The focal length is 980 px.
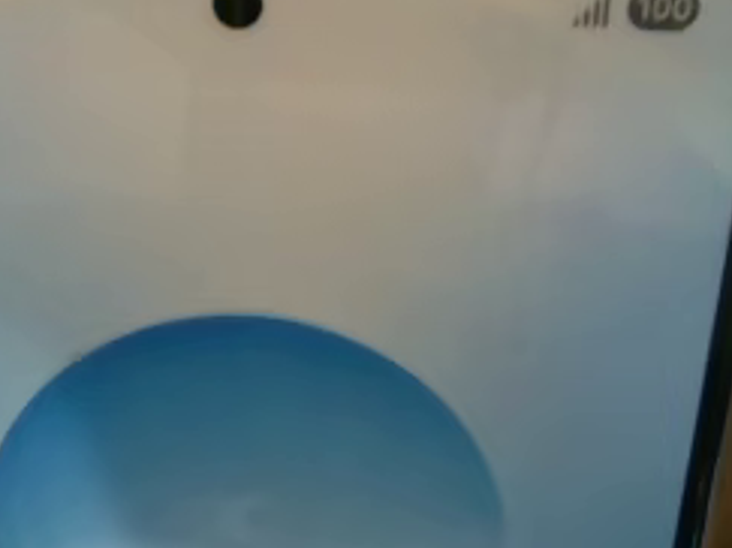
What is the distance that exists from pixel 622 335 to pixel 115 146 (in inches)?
1.57

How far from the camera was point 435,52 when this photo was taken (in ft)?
0.222

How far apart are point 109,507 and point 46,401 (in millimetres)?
10

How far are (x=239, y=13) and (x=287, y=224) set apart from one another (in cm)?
1.5

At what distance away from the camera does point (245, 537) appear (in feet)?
0.259

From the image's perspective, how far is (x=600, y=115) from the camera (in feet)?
0.229

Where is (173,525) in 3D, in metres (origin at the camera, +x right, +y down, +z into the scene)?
(-0.016, 0.021, 0.078)

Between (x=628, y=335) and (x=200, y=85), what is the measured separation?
3.7 cm

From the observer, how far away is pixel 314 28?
0.067 m

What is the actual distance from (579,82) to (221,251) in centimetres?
2.8

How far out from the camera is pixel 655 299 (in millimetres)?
75

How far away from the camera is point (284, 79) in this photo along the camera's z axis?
6.8 centimetres

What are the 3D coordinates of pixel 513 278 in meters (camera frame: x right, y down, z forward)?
(0.011, 0.000, 0.073)

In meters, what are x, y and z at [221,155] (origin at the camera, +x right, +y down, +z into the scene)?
(-0.010, -0.008, 0.069)

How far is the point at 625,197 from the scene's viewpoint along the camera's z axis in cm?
7.2

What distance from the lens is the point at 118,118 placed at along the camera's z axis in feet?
0.222

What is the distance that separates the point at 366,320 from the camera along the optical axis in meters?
0.074

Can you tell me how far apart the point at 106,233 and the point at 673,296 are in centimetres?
4.2
